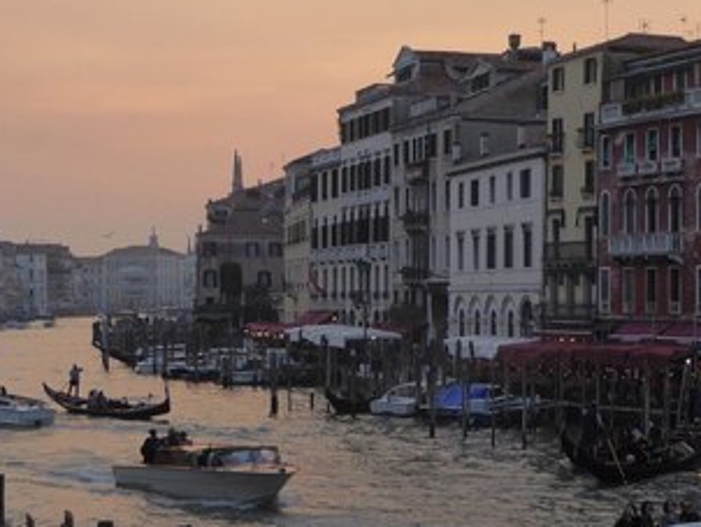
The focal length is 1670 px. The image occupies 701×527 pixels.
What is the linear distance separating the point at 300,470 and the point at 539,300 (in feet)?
74.9

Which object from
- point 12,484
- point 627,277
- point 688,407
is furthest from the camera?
point 627,277

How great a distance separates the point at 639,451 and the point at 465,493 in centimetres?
406

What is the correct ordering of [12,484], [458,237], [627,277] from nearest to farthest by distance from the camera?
[12,484]
[627,277]
[458,237]

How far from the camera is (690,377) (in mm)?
44518

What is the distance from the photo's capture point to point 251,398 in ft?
212

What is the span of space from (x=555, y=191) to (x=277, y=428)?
47.4 feet

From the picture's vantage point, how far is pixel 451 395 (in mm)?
50660

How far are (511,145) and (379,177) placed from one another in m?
12.1

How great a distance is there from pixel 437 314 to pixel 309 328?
6450 mm

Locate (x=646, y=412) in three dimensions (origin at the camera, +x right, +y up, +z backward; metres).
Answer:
(7.24, -3.63, -40.52)

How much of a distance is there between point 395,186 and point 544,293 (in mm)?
16911

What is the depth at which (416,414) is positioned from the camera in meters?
51.7

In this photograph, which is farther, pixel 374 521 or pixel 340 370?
pixel 340 370

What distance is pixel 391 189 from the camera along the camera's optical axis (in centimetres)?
7456

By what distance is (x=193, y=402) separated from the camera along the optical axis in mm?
62245

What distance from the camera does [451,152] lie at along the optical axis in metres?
66.8

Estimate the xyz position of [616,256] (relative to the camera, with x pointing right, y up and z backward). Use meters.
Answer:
(8.55, 0.23, -53.57)

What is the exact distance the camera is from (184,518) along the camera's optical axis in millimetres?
29787

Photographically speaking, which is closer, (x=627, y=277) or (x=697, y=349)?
(x=697, y=349)

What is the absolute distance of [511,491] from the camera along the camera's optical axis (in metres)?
33.1

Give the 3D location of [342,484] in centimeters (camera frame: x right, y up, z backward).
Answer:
(-17, -461, -3481)

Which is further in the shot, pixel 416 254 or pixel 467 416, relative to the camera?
pixel 416 254
